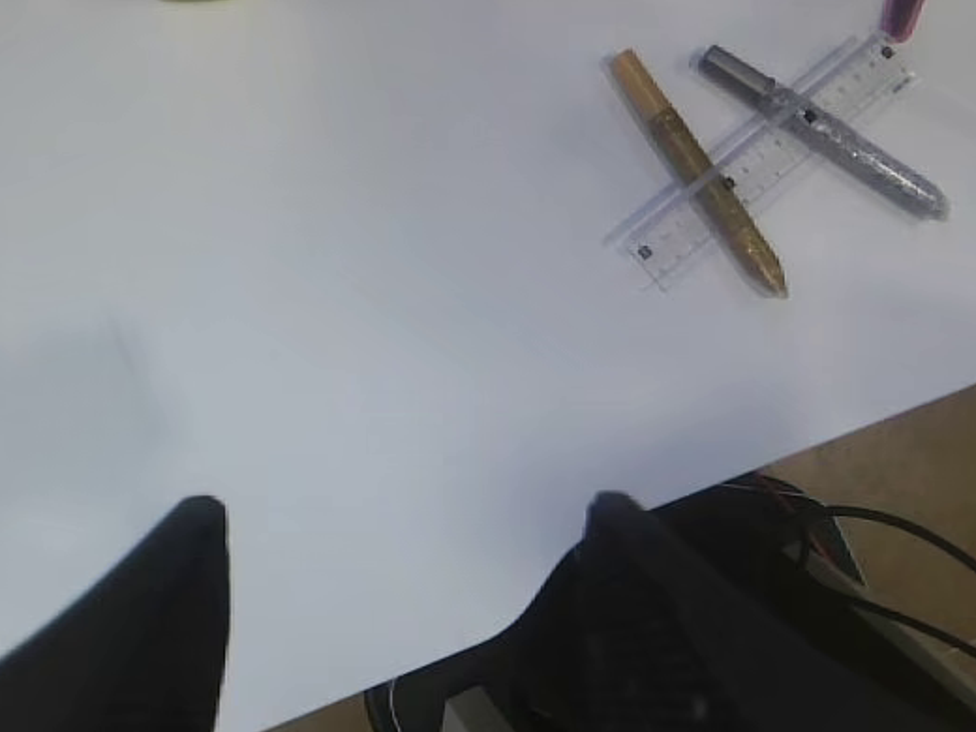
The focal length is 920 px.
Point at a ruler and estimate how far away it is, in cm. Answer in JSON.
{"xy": [671, 233], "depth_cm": 41.2}
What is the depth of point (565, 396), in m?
0.397
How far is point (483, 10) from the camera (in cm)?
42.4
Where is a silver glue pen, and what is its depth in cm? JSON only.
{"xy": [774, 100], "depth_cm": 41.8}
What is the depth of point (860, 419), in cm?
40.4
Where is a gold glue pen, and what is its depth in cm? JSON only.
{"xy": [736, 231], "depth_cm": 40.6}
